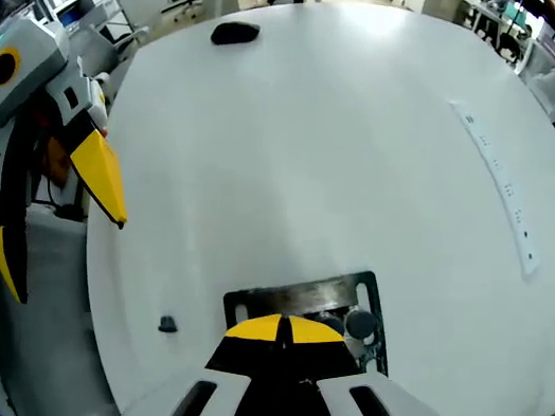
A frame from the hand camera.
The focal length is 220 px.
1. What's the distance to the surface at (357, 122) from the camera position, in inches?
9.6 in
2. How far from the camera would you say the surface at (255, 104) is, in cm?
26.3 cm
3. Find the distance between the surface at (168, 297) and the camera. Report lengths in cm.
18.9 cm
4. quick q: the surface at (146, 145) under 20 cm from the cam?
no
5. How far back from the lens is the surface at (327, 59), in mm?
292 mm
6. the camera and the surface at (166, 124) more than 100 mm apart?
yes
